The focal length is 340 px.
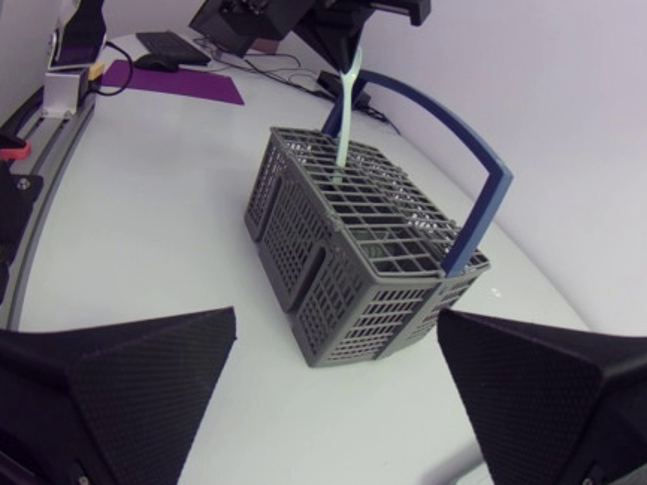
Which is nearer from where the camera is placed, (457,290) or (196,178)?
(457,290)

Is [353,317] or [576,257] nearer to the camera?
[353,317]

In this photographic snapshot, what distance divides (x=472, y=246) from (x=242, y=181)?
341mm

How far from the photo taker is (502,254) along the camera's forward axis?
647 mm

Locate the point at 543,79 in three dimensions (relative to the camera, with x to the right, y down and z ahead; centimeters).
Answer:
(53.7, -39.8, 63.6)

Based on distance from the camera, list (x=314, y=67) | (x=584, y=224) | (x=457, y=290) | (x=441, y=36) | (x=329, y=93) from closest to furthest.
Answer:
(x=457, y=290) < (x=584, y=224) < (x=441, y=36) < (x=329, y=93) < (x=314, y=67)

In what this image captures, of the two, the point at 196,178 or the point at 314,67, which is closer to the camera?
the point at 196,178

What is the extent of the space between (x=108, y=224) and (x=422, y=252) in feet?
1.003

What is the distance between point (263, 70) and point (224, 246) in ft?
3.235

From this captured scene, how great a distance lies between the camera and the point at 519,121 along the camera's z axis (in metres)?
0.712

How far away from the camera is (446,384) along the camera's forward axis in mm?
314

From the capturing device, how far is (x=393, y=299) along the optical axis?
23.7 centimetres

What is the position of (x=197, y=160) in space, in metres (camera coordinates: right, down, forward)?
(-0.186, -0.119, 0.467)

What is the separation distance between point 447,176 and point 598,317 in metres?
0.569

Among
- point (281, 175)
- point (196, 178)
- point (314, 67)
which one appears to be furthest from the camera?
point (314, 67)

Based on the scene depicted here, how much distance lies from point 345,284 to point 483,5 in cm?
100.8

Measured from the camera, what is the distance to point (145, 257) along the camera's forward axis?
0.972 ft

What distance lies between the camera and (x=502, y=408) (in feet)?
0.206

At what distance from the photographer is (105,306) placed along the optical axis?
23.7 cm

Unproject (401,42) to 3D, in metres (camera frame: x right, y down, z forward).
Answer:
(0.278, -0.733, 1.065)

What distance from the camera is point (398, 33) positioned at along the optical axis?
1.077m

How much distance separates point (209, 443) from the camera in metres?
0.194

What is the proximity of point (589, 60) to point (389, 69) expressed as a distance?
29.51 inches
